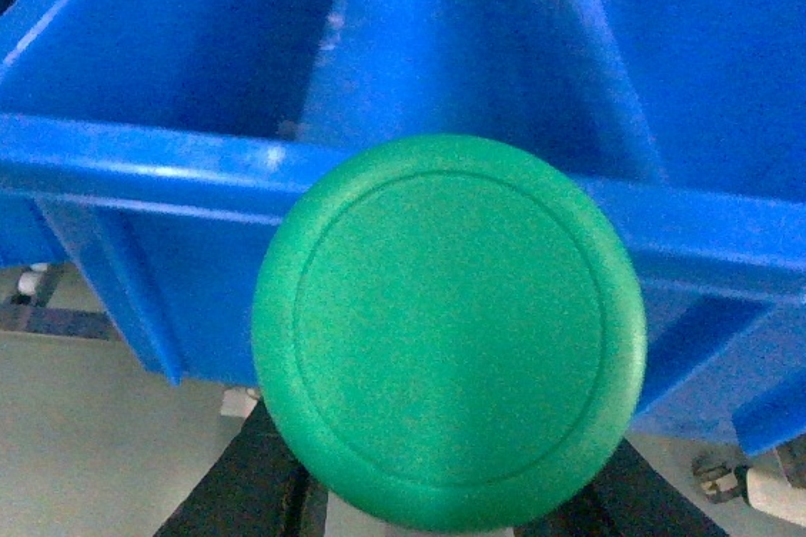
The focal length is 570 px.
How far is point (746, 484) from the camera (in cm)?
85.2
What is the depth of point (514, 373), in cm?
6.2
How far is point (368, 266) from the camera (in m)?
0.064
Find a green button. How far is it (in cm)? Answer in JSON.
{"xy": [450, 330], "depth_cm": 6.3}
